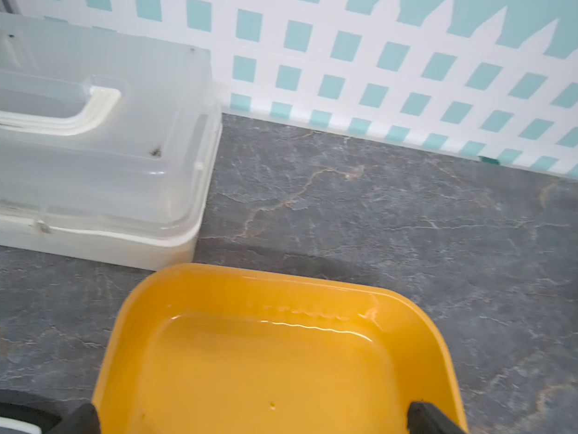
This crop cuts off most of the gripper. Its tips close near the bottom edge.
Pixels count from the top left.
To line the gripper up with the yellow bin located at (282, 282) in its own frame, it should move 27 millimeters right and 48 millimeters down.
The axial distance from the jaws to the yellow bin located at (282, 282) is 149 millimeters.
